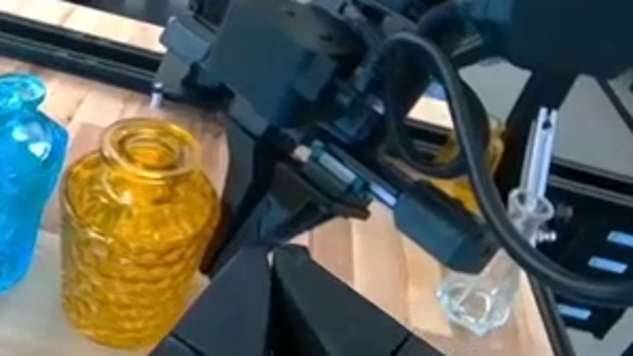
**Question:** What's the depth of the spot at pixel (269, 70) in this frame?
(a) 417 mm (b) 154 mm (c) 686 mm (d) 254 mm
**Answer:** d

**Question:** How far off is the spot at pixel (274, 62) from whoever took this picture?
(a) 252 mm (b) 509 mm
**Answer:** a

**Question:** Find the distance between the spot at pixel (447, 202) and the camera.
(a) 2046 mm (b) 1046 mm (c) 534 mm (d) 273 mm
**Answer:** d

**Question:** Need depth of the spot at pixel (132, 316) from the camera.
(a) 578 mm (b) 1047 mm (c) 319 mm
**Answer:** c

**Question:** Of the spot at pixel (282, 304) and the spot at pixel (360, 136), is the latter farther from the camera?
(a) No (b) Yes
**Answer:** b

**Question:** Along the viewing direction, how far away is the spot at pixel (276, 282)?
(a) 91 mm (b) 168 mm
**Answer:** a

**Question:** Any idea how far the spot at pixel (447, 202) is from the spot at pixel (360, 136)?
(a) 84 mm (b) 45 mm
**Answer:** b

